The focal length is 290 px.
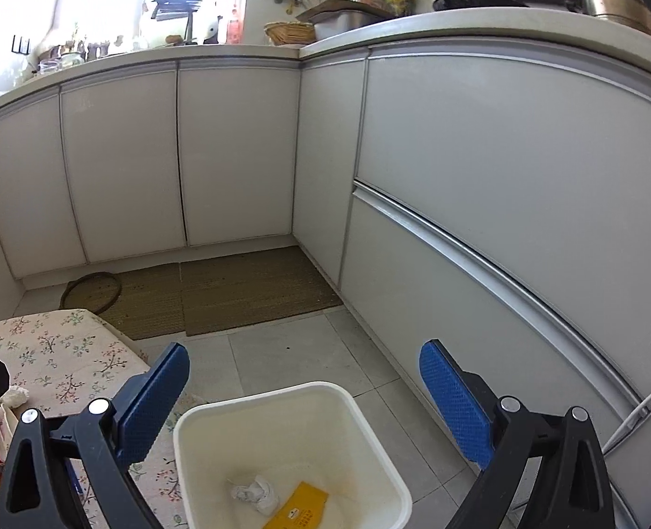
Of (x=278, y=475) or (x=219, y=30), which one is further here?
(x=219, y=30)

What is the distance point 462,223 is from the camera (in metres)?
0.41

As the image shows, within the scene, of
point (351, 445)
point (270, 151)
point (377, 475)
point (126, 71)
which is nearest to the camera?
point (377, 475)

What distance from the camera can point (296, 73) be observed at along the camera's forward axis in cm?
79.5

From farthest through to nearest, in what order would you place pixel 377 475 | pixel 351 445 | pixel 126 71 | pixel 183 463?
pixel 126 71
pixel 351 445
pixel 377 475
pixel 183 463

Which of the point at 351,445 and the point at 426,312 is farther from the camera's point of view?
the point at 426,312

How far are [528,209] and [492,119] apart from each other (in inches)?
5.27

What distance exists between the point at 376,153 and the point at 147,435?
0.60 m

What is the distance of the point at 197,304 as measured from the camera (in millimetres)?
824

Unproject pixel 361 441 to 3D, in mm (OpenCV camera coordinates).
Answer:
(48, 215, 303)

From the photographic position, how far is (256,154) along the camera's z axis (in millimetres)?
889

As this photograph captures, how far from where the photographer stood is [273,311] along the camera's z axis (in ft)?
2.78

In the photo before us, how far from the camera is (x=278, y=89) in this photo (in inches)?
31.66

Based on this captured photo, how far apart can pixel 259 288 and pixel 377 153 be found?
0.58m

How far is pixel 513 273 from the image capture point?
333mm

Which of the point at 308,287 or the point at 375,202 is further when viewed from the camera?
the point at 308,287

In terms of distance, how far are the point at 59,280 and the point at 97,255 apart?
0.23 metres

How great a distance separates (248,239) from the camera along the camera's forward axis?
3.486 feet

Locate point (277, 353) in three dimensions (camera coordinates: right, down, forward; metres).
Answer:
(-0.121, 0.229, 0.714)

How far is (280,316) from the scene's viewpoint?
83.3 cm

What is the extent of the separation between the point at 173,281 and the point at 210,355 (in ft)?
1.22

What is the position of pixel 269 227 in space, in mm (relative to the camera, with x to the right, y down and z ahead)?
(-209, -140, 1060)

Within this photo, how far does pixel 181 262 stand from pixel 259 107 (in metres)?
0.63
